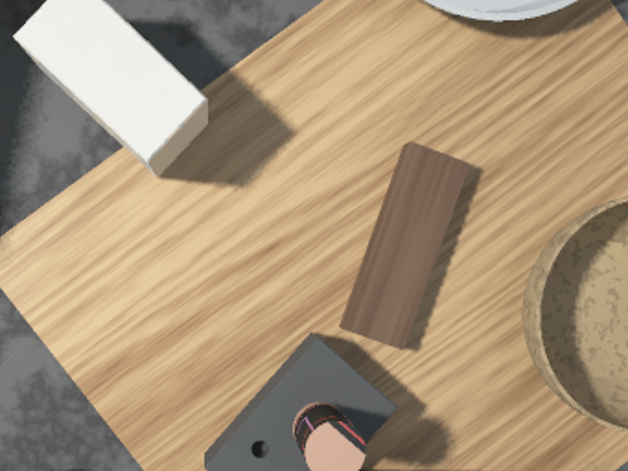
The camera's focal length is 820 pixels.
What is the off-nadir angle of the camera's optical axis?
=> about 8°
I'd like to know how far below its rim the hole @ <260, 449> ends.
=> about 7 mm
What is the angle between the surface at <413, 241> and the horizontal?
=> about 0°
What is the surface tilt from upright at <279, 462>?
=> about 89°
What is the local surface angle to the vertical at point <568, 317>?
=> about 90°
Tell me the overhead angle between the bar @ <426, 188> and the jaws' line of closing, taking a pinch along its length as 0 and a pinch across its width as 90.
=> about 70°
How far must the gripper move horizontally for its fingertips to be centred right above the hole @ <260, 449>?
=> about 23 mm
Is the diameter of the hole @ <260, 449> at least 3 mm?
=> yes
